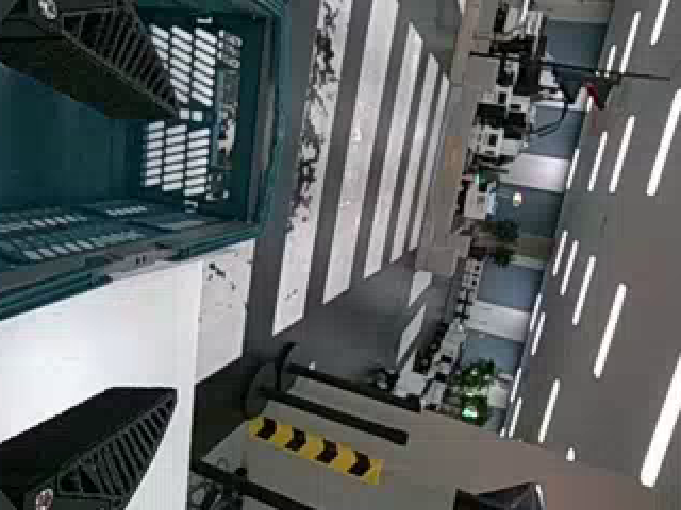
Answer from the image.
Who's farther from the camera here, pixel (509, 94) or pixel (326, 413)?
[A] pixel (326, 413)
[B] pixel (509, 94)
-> B
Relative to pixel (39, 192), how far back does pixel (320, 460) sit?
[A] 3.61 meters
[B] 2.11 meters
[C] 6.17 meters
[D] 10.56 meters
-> B
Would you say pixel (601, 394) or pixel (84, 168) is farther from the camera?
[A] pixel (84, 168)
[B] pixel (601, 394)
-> B
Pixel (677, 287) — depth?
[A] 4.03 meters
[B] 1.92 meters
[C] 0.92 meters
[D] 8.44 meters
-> A
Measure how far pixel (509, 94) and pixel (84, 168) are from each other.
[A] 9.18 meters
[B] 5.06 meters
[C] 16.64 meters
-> A
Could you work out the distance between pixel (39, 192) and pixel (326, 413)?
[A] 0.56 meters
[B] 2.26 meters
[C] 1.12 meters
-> B
